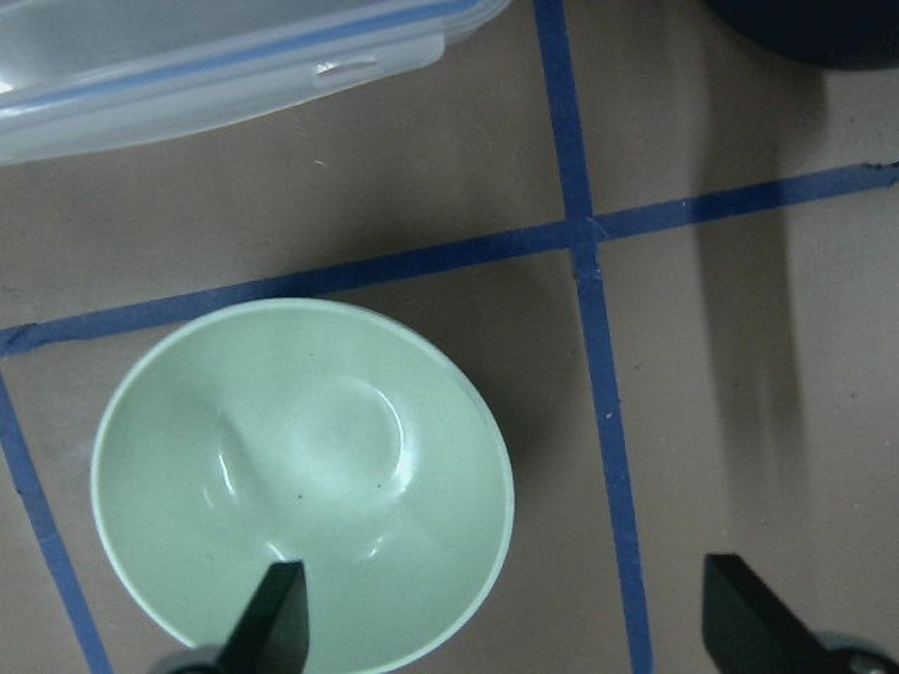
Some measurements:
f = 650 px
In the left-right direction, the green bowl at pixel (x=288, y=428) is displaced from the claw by 7.6 cm to the left.
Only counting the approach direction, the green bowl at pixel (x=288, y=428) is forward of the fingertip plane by 9.8 cm.
